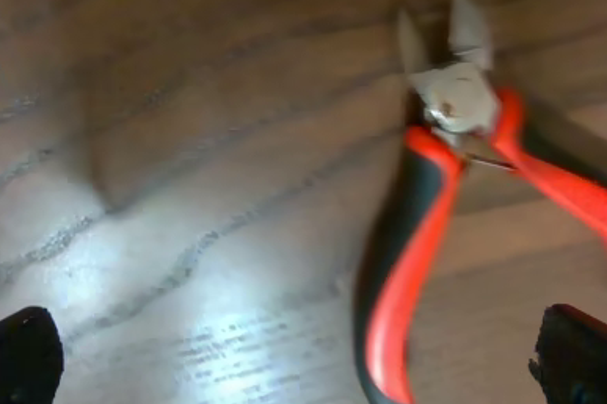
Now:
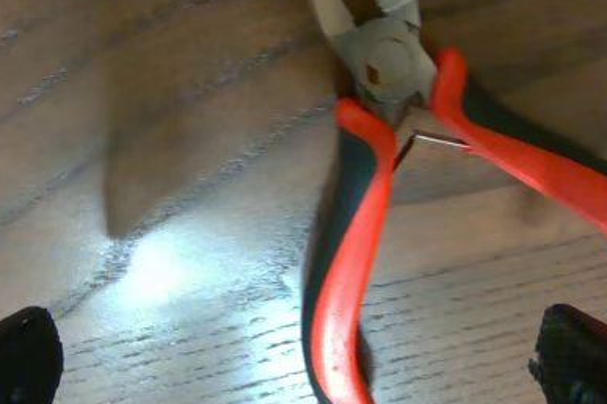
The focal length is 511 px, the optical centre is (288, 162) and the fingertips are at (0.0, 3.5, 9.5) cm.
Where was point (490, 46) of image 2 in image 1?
[528, 86]
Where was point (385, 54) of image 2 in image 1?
[458, 91]
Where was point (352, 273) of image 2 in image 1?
[410, 279]
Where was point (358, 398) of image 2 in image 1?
[403, 387]
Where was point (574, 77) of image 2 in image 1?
[593, 114]
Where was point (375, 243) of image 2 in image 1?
[435, 253]
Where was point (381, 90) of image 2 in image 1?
[452, 121]
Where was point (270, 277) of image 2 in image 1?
[324, 281]
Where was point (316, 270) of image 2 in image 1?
[371, 275]
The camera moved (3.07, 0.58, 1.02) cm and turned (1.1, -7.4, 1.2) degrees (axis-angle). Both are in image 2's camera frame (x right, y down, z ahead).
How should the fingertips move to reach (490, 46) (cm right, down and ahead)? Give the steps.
Match in image 1: (528, 86)
Lens distortion: small
With the camera's turn undone = (528, 86) rotated by (-1.1, 7.4, -1.2) degrees = (612, 85)
Parallax in x = 612 - 490 = 122 px
Pixels from centre = 612 - 288 = 324 px
Depth = (focal length × move right - pixels from centre × move ahead) / parallax = (511 × 3.07 - 324 × 1.02) / 122 = (1568.77 - 330.48) / 122 = 1238.29 / 122 = 10.1 cm
Right of the camera = (x - centre x) × depth / focal length = (490 - 288) × 10.1 / 511 = 4.0 cm
Down from the camera = (y - centre y) × depth / focal length = (46 - 162) × 10.1 / 511 = -2.3 cm
From the fingertips = (right, down, depth) - fingertips = (4.0, -2.3, 10.1) - (0.0, 3.5, 9.5) = (4.0, -5.8, 0.6) cm
Between the fingers? no
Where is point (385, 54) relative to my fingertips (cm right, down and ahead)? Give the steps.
Match in image 1: (458, 91)
Lens distortion: small
With the camera's turn undone = (458, 91) rotated by (-1.1, 7.4, -1.2) degrees = (533, 93)
Parallax in x = 533 - 385 = 148 px
Pixels from centre = 533 - 288 = 245 px
Depth = (focal length × move right - pixels from centre × move ahead) / parallax = (511 × 3.07 - 245 × 1.02) / 148 = (1568.77 - 249.9) / 148 = 1318.87 / 148 = 8.9 cm
Right of the camera = (x - centre x) × depth / focal length = (385 - 288) × 8.9 / 511 = 1.7 cm
Down from the camera = (y - centre y) × depth / focal length = (54 - 162) × 8.9 / 511 = -1.9 cm
From the fingertips = (right, down, depth) - fingertips = (1.7, -1.9, 8.9) - (0.0, 3.5, 9.5) = (1.7, -5.4, -0.6) cm
Between the fingers? no
